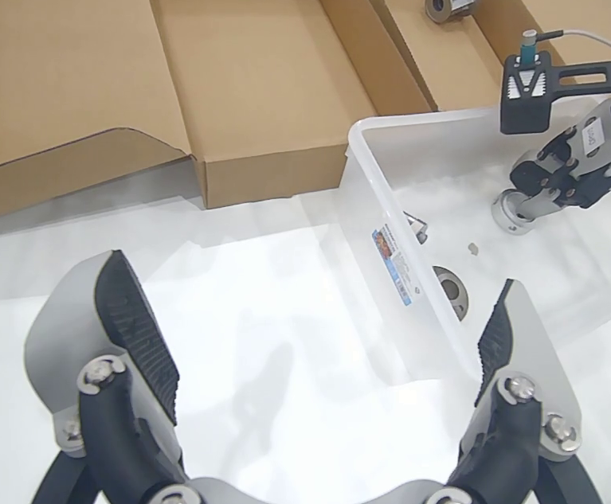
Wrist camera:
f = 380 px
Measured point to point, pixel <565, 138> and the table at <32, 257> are 458 mm apart.
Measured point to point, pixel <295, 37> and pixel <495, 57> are 281 mm apart.
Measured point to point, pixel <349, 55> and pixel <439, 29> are 169 mm apart.
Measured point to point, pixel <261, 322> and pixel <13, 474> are 189 mm apart.
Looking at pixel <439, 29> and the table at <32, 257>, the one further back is pixel <439, 29>.
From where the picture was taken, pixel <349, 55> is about 438 mm away.
